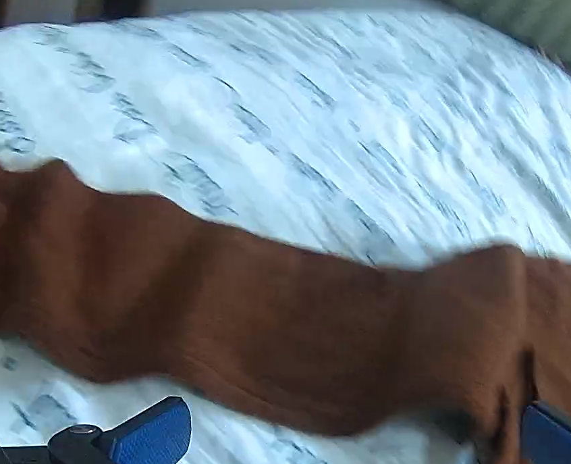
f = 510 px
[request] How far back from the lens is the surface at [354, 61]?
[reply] 43cm
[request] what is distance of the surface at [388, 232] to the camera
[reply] 30cm
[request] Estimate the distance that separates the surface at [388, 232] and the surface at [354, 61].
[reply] 20cm
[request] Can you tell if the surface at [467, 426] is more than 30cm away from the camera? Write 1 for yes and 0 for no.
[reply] 0
